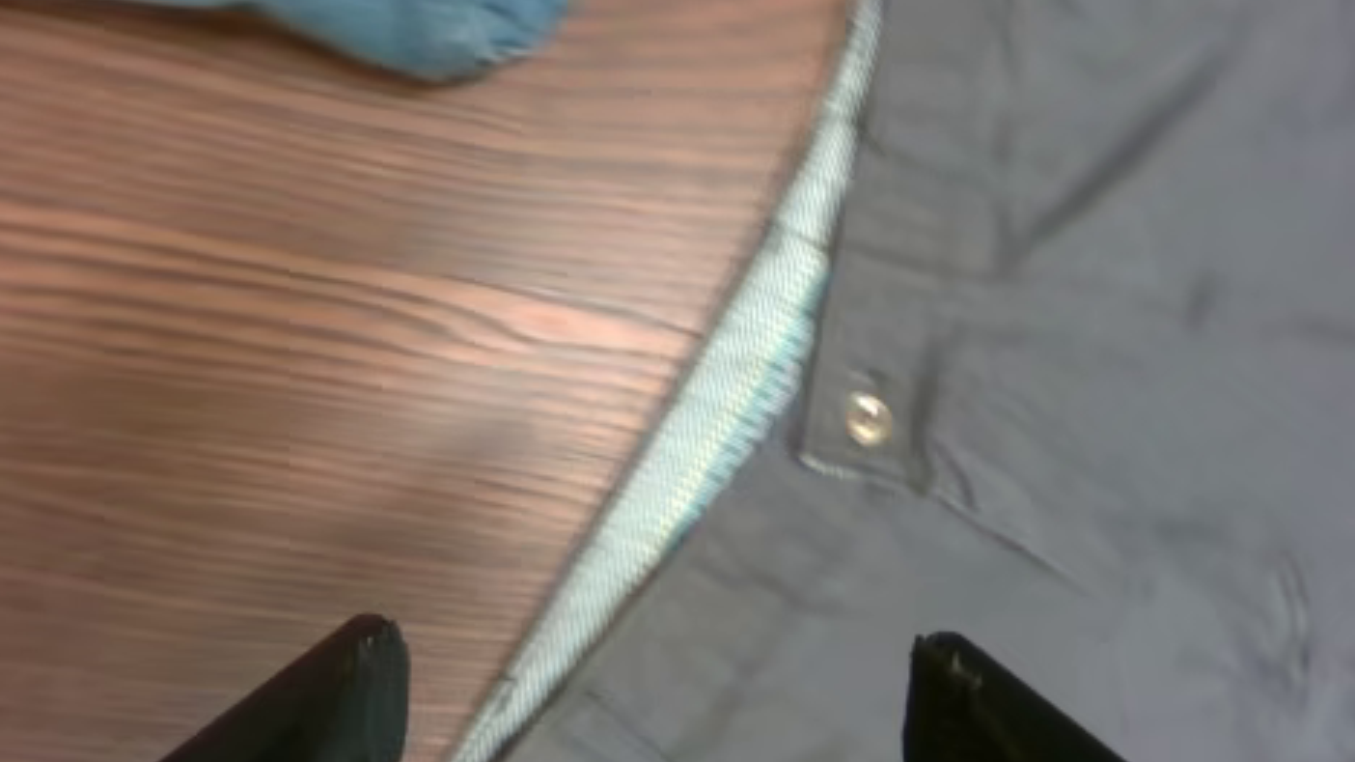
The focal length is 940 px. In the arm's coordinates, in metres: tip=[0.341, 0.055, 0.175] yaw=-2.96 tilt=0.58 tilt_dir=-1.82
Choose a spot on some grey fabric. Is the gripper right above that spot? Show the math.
Grey fabric: at (1202, 314)
Spot straight below the gripper: (490, 488)
Gap right in the image: about 0.256 m
Gap up in the image: about 0.059 m
Image right, in the arm's axes = (cos(yaw), sin(yaw)) = (cos(-2.96), sin(-2.96)) = (-0.984, -0.181)
Image up, in the arm's axes = (-sin(yaw), cos(yaw)) = (0.181, -0.984)
Move = gap right * image right + gap up * image up = 0.256 * (-0.984, -0.181) + 0.059 * (0.181, -0.984) = (-0.241, -0.104) m
Target = tip + move = (0.341, 0.055) + (-0.241, -0.104) = (0.100, -0.049) m
Distance to move = sqrt((-0.241)^2 + (-0.104)^2) = 0.262 m
Lined up (within 0.02 m)? 0.262 >= 0.02, so no
